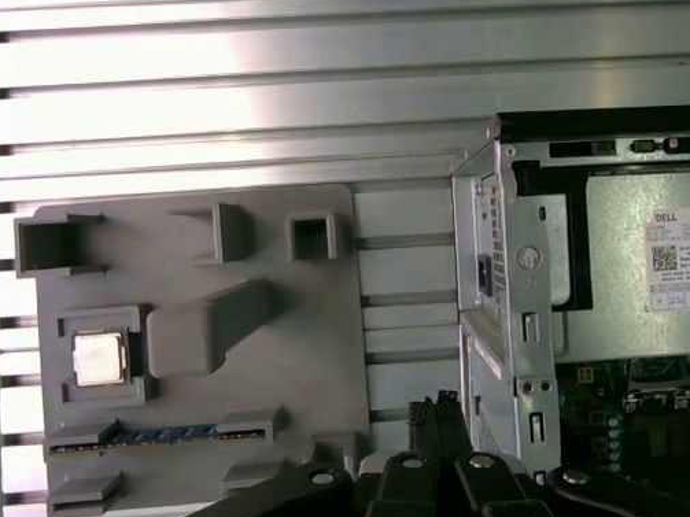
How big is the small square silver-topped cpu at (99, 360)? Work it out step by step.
True size: about 3.4 cm
Edge pixels: (99, 332), (99, 384)
Size in the image = 384 - 332 = 52 px
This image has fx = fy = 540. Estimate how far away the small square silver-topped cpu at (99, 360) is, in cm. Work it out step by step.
Distance = focal length * true size / size in the image = 540 * 3.4 / 52 = 35.3 cm
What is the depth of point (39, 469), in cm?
36.8
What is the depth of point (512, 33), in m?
0.386
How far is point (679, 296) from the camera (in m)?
0.223
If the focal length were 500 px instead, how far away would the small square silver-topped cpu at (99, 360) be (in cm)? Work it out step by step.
Distance = focal length * true size / size in the image = 500 * 3.4 / 52 = 32.7 cm
